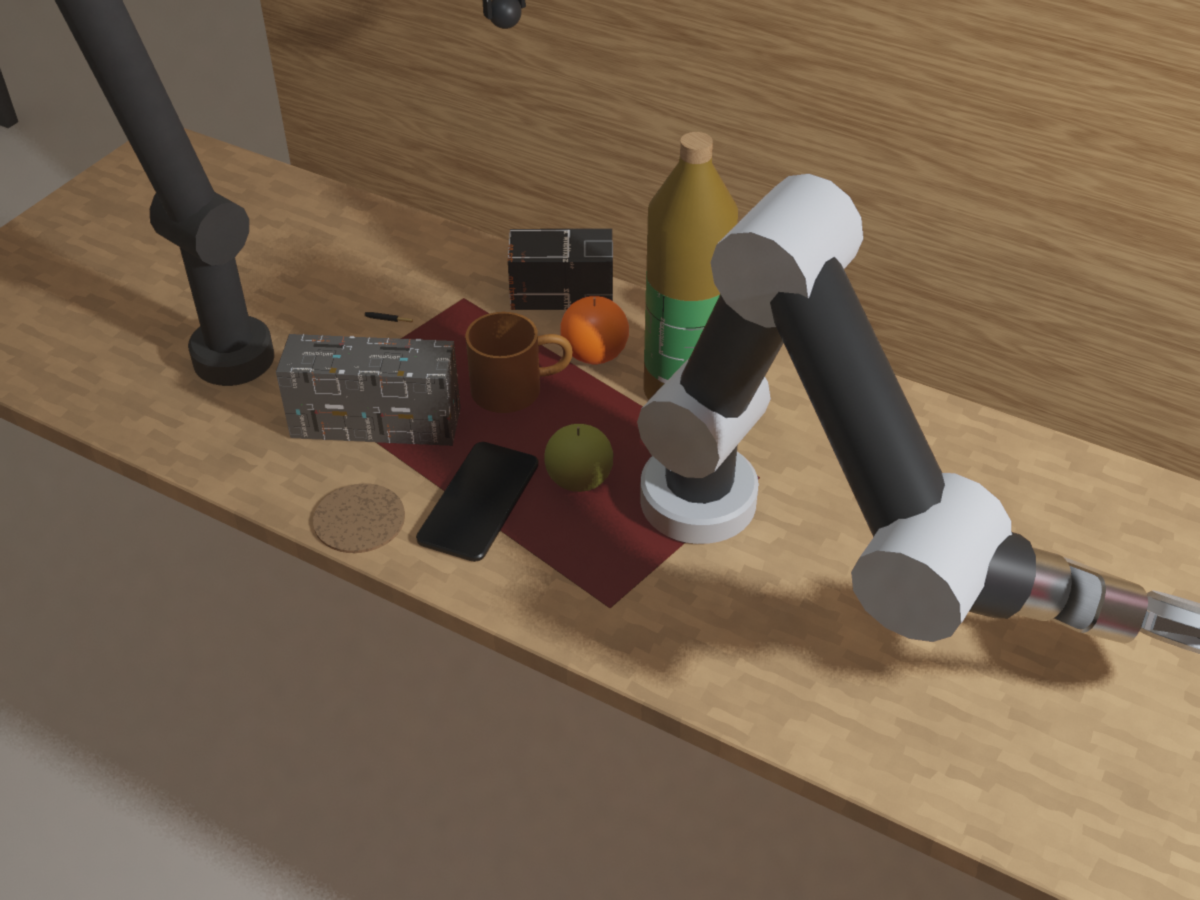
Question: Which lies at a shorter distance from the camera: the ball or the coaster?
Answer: The coaster.

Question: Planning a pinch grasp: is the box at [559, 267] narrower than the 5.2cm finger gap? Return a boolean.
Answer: False

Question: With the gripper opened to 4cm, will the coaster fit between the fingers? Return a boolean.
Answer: False

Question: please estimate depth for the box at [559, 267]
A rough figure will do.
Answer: 158cm.

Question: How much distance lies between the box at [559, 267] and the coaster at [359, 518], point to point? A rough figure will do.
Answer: 39cm.

